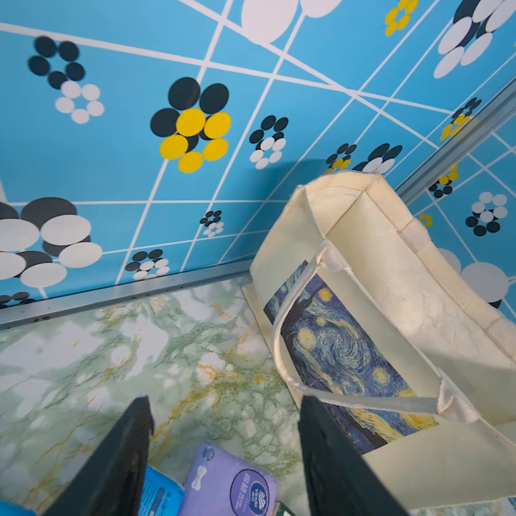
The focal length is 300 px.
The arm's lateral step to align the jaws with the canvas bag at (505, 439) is 26.3cm right.
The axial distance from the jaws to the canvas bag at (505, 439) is 10.5cm.
